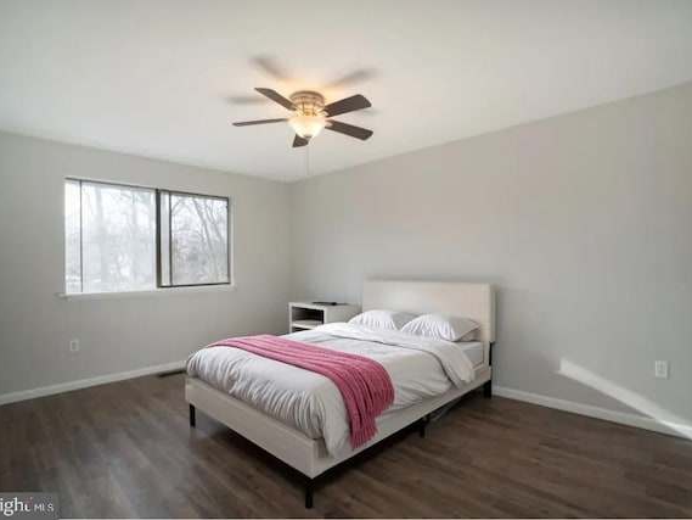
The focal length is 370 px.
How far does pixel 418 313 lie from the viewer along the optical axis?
3.85 metres

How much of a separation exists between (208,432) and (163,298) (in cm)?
216

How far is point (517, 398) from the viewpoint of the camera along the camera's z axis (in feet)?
10.9

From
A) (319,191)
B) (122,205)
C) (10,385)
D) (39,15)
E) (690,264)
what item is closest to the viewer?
(39,15)

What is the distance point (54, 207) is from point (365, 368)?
11.5 ft

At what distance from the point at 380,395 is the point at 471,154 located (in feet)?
8.34

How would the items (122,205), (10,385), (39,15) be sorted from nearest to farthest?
(39,15) → (10,385) → (122,205)

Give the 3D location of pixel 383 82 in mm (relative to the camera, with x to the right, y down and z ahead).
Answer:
(263, -1217, 2545)

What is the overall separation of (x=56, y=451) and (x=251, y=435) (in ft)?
4.54

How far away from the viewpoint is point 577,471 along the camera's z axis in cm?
217

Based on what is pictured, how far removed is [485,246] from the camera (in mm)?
3541

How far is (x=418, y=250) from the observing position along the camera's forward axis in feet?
13.4

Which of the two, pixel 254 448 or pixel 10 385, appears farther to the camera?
pixel 10 385

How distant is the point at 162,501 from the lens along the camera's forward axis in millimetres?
2033

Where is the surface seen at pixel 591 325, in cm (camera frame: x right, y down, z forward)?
(199, 53, 292)

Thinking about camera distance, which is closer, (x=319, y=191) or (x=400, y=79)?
(x=400, y=79)

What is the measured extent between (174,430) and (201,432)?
0.73ft

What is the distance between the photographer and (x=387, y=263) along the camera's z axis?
14.5 feet

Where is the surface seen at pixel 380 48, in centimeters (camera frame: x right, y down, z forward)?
(20, -122, 214)

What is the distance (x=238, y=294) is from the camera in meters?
5.15

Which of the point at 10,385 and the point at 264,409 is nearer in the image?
the point at 264,409

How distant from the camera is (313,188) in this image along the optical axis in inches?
212

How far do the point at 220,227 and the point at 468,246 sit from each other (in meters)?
3.23
